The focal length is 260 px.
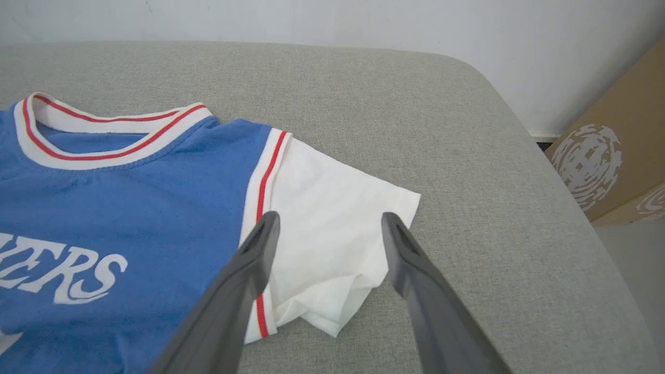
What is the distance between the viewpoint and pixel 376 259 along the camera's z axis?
18.7 centimetres

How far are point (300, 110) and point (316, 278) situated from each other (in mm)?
172

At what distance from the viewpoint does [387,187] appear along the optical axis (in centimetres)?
22.3

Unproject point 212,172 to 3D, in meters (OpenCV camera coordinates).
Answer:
(-0.097, -0.012, 0.209)

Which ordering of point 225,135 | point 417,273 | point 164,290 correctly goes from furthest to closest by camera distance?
1. point 225,135
2. point 164,290
3. point 417,273

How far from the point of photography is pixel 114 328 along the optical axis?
144mm

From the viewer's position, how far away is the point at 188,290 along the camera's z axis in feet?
0.53

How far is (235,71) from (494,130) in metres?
0.32

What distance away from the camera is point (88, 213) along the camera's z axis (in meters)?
0.18

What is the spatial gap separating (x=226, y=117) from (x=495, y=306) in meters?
0.28

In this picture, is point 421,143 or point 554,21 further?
point 554,21

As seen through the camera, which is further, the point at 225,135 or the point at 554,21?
the point at 554,21

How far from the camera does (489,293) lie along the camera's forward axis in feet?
0.62

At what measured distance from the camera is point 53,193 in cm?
18.4

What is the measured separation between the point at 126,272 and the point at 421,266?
18.2cm

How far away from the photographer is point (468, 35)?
0.52m

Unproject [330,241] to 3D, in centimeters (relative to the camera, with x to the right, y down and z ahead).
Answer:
(0.0, 4.1, 19.0)

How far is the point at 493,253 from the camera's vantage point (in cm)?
20.6

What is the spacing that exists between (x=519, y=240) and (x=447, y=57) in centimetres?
31.9

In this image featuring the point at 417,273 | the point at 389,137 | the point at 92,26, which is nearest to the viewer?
the point at 417,273

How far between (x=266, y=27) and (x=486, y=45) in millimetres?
462

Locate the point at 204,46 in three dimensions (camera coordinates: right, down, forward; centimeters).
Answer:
(-17.3, -19.1, 34.3)

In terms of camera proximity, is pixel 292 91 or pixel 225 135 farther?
pixel 292 91
